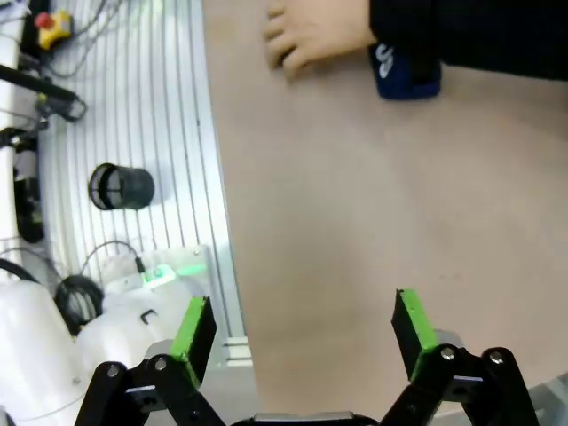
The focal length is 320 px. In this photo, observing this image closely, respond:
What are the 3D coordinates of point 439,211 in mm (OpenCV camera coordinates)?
(197, -11, 378)

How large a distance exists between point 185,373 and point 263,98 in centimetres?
37.0

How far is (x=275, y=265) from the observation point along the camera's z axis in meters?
0.410

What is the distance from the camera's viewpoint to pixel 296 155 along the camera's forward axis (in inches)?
15.69

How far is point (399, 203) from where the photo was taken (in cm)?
38.5

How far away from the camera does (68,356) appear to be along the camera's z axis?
9.66 inches

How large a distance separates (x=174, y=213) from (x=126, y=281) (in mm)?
166

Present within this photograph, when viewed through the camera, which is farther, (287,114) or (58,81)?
(58,81)

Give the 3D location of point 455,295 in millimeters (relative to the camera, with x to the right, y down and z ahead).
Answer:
(228, 99, 380)

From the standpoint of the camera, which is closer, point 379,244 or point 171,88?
point 379,244

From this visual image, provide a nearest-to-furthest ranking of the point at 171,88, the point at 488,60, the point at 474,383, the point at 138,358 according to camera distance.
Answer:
the point at 474,383
the point at 488,60
the point at 138,358
the point at 171,88

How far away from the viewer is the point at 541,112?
348 millimetres

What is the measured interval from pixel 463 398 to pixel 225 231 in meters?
0.507

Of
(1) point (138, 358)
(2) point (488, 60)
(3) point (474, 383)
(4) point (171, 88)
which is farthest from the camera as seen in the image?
(4) point (171, 88)

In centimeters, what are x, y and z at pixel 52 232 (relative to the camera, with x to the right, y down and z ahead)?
(-53.6, 2.9, 61.7)

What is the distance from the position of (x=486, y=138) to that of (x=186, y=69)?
1.732 feet

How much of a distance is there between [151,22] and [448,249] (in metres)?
0.699

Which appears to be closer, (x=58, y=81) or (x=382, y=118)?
(x=382, y=118)

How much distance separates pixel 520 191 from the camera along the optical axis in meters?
0.361

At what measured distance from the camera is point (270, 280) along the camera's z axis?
16.21 inches

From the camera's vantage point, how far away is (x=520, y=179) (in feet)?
1.181

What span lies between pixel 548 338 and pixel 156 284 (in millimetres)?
649

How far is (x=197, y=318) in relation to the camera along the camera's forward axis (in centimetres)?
12.2
